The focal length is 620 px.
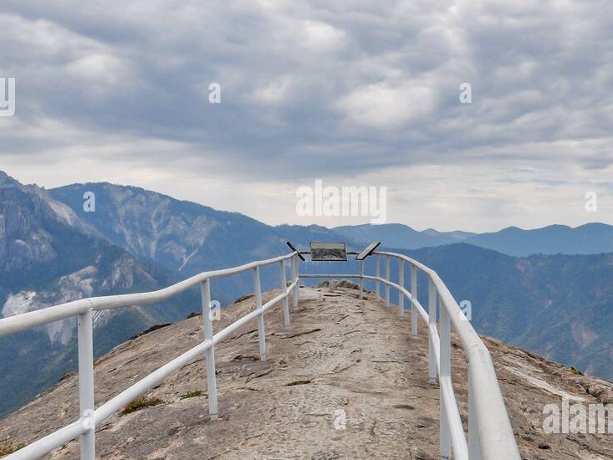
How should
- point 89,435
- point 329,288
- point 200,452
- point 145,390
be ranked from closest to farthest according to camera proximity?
point 89,435
point 145,390
point 200,452
point 329,288

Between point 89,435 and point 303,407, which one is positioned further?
point 303,407

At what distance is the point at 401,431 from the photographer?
647 cm

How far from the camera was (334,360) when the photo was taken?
401 inches

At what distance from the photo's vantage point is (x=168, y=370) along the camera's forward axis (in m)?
5.49

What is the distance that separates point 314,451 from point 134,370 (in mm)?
6659

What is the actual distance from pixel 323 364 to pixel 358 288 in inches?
621

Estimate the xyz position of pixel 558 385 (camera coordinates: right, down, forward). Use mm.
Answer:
(4504, 2810, 10797)

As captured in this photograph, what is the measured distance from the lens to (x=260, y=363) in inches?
402

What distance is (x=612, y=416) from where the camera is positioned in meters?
8.98

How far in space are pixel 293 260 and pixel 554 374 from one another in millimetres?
6652

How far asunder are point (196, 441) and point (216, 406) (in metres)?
0.82

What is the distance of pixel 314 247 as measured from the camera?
20228 millimetres

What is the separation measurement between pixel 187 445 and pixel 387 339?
611cm

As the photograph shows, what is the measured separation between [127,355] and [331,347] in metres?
5.96

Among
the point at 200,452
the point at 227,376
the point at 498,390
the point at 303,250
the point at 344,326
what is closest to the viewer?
the point at 498,390

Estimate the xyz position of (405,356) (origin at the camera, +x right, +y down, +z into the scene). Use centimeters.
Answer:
(168, 217, 1038)

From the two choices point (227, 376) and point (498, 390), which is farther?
point (227, 376)

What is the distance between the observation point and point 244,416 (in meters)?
7.31

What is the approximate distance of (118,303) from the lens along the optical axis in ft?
15.7

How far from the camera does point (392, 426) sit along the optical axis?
260 inches

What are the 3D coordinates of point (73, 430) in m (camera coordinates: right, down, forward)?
(-1.50, 1.30, 4.06)

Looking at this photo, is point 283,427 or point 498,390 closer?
point 498,390
